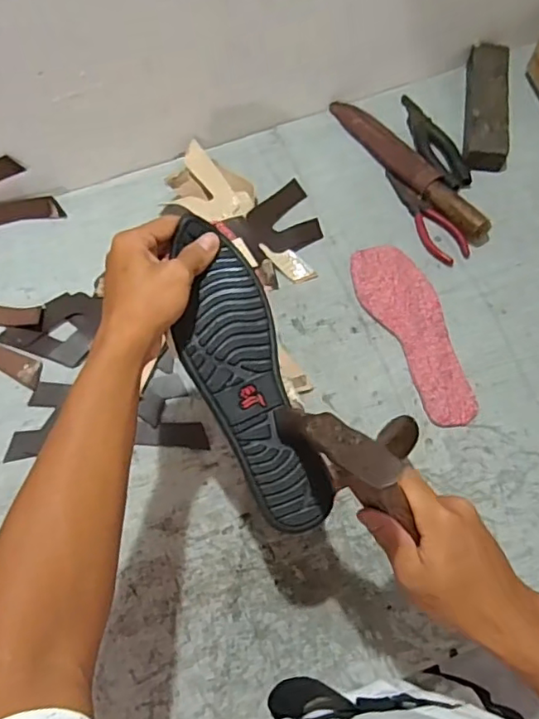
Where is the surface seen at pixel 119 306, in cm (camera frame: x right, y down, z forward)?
(-10.5, -3.6, 41.4)

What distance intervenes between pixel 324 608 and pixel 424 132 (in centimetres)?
61.8

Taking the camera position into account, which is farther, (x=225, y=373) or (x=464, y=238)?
(x=464, y=238)

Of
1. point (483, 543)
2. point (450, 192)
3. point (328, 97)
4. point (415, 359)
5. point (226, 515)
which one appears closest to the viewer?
point (483, 543)

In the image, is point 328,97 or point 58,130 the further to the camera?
point 328,97

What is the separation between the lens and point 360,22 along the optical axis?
75.4cm

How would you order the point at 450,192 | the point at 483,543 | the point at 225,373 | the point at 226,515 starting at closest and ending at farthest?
the point at 483,543 < the point at 225,373 < the point at 226,515 < the point at 450,192

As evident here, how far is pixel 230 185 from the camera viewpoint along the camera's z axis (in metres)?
0.759

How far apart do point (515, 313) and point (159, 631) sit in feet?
1.757

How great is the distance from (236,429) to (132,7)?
464 mm

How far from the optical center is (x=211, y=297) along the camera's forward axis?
18.35 inches

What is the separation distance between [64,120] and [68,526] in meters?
0.524

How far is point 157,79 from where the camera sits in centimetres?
70.2

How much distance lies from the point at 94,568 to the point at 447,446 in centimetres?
42.5

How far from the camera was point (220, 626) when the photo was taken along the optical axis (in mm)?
554

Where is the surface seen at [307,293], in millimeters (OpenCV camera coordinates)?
(46, -77, 720)

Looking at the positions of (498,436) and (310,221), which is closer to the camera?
(498,436)

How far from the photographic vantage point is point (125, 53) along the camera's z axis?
2.182 feet

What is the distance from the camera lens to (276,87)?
775mm

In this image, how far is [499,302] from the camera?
0.719m

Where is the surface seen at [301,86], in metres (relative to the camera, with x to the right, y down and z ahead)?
(0.041, -0.348, 0.791)

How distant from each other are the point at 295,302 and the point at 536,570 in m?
0.390

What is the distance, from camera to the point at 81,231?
0.748 meters
